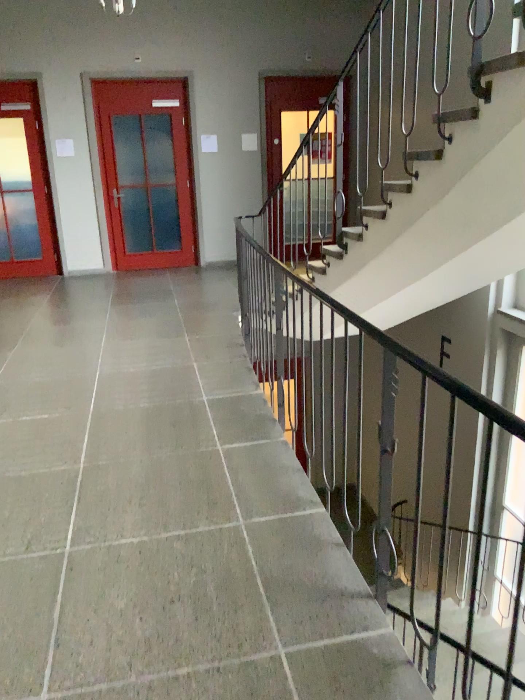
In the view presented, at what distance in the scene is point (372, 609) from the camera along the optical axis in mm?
1925

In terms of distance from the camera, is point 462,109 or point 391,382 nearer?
point 391,382

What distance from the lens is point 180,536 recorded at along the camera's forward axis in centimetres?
233

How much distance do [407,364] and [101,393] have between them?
2.56m

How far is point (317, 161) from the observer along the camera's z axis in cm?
423

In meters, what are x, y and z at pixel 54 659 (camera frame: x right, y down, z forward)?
(-0.62, 0.95, 1.75)

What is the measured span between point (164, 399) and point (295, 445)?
1.06m

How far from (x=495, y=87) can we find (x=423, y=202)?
2.49 feet

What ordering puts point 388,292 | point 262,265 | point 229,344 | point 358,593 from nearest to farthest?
1. point 358,593
2. point 262,265
3. point 388,292
4. point 229,344

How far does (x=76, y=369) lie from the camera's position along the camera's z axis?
13.9 ft

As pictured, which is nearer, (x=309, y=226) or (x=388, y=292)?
(x=388, y=292)

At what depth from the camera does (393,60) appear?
9.97 ft

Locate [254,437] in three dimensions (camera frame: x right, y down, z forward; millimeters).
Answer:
(-38, 515, 3154)

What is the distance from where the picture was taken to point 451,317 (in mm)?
4637

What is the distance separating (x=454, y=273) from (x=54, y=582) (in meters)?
2.88

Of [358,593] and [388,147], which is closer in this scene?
[358,593]

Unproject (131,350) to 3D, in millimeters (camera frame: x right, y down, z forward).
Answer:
(-1037, 61, 4645)

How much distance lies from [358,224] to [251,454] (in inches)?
64.1

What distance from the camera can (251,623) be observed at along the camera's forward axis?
6.17 ft

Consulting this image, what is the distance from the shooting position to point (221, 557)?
2.20 m

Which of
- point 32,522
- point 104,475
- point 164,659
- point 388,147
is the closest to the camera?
point 164,659

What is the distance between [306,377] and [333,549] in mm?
780

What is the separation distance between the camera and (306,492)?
263 cm
